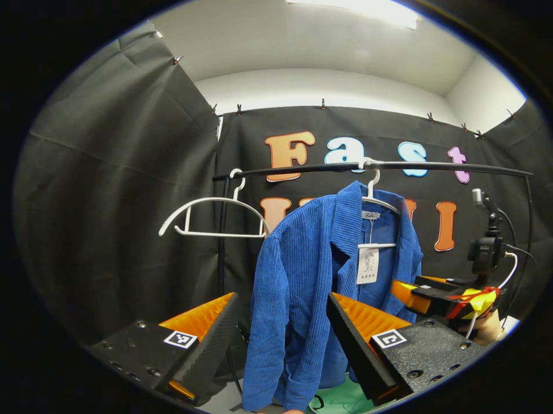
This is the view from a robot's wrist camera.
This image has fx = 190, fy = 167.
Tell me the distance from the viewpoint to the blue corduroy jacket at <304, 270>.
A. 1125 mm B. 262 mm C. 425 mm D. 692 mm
B
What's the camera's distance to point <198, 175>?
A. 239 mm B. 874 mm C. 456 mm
B
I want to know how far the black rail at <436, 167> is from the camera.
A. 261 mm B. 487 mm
A
